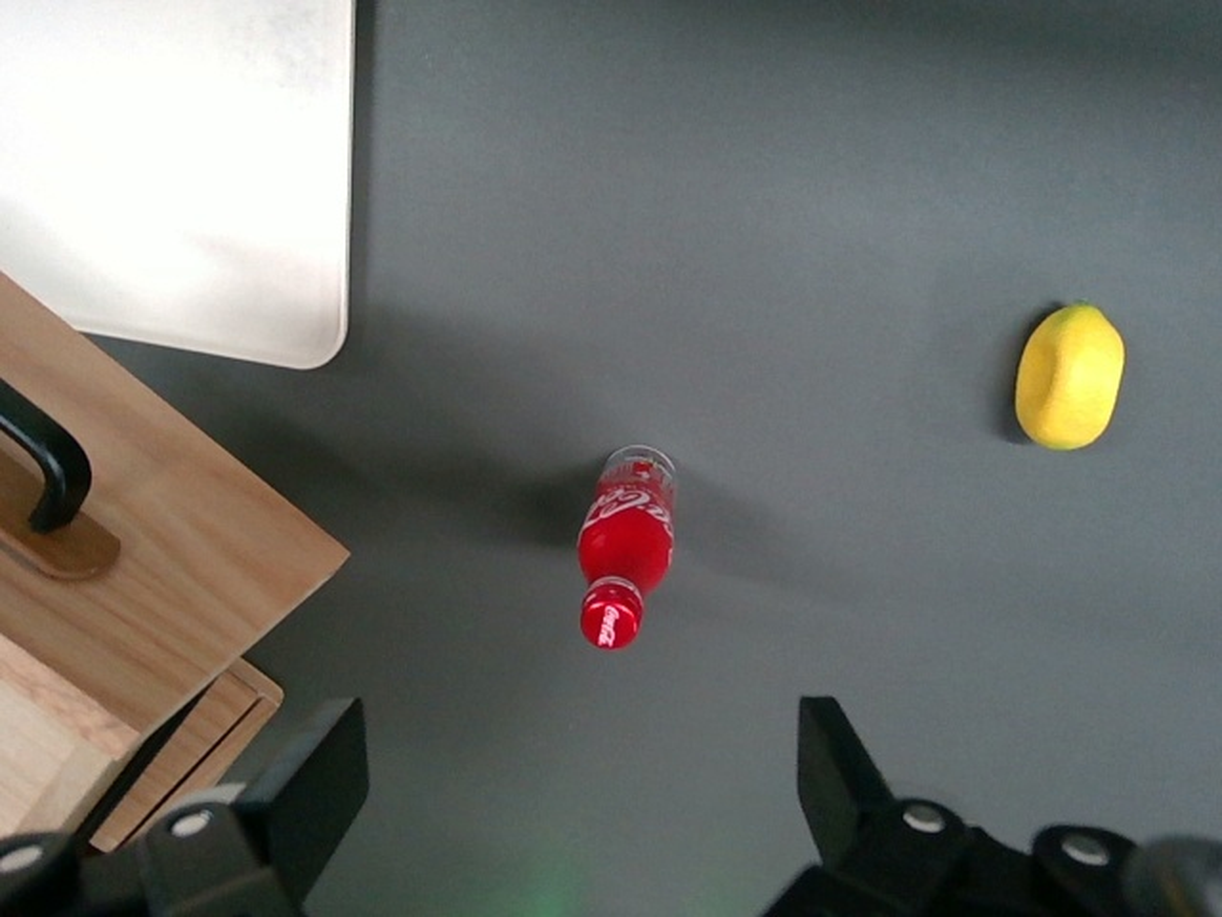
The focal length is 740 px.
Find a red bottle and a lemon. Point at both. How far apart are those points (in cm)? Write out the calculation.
Red bottle: pixel (625, 543), depth ≈ 37.9 cm
Lemon: pixel (1072, 367), depth ≈ 41.5 cm
Difference across the image ≈ 27.2 cm
Depth difference = 41.5 − 37.9 = 3.6 cm
Straight-line distance = √(difference across the image² + depth difference²) = √(27.2² + 3.6²) = 27.4 cm
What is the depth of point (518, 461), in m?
0.516
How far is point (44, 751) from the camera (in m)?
0.242
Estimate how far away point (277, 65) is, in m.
0.445
